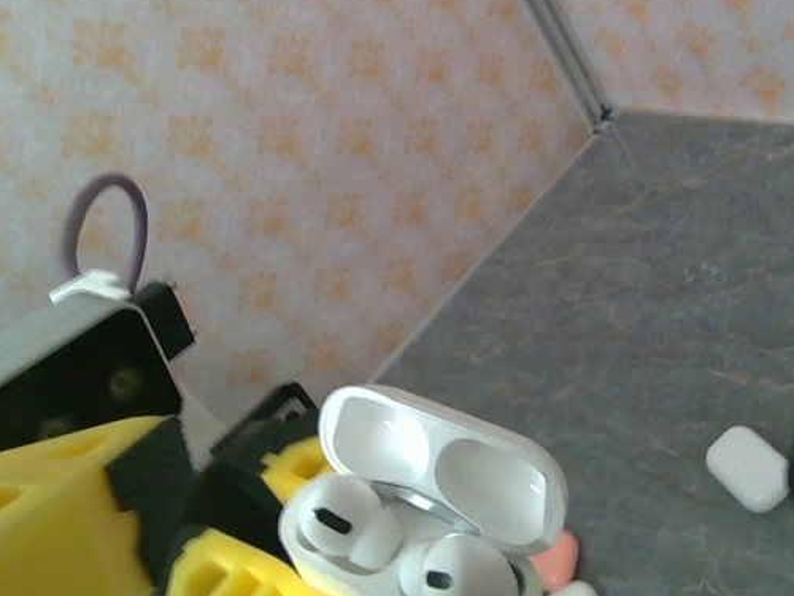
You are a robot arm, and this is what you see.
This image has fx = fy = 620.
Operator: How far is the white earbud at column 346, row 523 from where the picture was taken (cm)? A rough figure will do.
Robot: Depth: 13 cm.
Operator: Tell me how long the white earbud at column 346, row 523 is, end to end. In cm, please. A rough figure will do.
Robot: 2 cm end to end.
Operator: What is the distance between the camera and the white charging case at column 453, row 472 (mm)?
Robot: Close to 133 mm.
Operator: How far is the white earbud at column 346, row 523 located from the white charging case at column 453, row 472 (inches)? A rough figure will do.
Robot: Best guess: 1 in.
